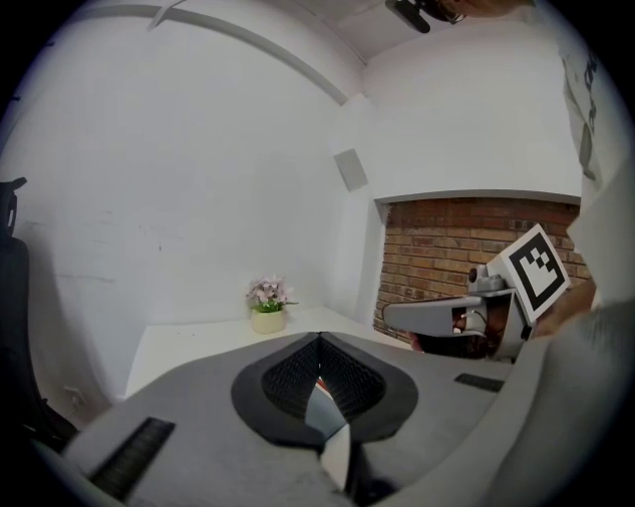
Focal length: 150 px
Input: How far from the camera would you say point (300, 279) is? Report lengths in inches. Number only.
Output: 29
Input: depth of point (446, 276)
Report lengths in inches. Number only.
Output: 25
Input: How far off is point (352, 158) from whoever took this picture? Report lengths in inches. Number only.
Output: 30
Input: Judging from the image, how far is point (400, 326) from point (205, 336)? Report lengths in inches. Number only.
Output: 21
